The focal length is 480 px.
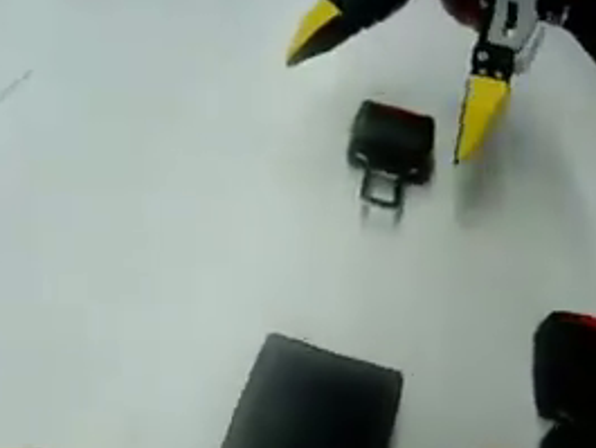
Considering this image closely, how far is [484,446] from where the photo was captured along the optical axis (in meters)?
0.16

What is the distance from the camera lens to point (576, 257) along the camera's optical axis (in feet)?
0.81

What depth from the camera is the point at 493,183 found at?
0.942 ft

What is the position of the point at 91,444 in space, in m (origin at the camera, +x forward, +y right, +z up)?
(0.146, -0.073, -0.080)

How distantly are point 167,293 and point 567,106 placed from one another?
1.317 ft

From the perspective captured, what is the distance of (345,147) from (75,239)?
0.17 metres

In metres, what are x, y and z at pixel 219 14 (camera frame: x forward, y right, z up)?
(0.460, -0.079, 0.220)

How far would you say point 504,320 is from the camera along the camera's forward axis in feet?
0.69

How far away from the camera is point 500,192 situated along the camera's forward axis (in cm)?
28.2

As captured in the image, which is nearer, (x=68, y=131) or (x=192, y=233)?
(x=192, y=233)

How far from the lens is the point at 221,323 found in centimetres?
19.3

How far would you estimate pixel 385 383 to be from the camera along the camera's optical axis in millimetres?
149

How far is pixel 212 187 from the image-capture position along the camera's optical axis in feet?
0.84

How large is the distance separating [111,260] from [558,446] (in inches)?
8.24

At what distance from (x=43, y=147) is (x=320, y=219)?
0.18 metres

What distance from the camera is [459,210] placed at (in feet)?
0.86

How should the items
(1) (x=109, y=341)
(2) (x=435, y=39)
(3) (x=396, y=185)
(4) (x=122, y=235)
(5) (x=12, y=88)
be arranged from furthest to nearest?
(2) (x=435, y=39) → (5) (x=12, y=88) → (3) (x=396, y=185) → (4) (x=122, y=235) → (1) (x=109, y=341)

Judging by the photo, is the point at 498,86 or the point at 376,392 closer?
the point at 376,392

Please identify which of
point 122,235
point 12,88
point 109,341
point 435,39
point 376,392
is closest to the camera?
point 376,392

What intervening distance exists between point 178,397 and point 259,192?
0.12m

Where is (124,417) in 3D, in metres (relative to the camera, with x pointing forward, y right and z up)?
(0.157, -0.063, -0.072)

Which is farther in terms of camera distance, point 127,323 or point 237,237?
point 237,237

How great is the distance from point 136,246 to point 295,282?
7.9cm
